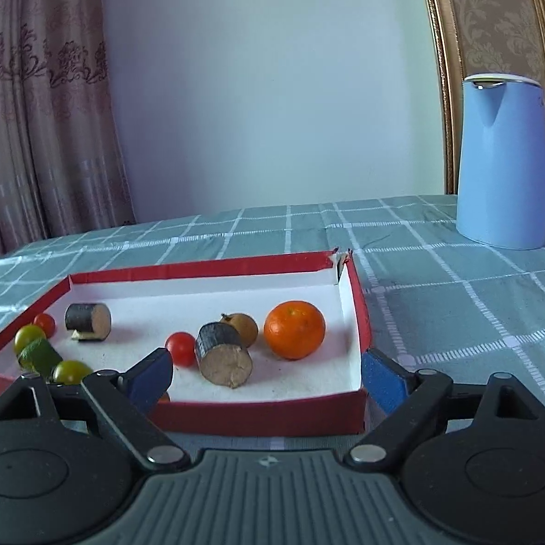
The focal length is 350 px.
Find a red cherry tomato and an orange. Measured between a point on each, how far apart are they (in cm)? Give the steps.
Red cherry tomato: at (179, 342), depth: about 24.5 cm
Orange: at (295, 324), depth: about 23.5 cm
Offset in the image plane: about 8.5 cm
Depth offset = 24.5 - 23.5 = 1.0 cm
Straight-line distance = sqrt(offset in the image plane^2 + depth offset^2) = sqrt(8.5^2 + 1.0^2) = 8.6 cm
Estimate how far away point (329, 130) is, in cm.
103.5
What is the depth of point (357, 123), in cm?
99.5
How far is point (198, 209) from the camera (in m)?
1.30
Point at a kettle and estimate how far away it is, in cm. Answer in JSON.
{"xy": [503, 209], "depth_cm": 36.6}
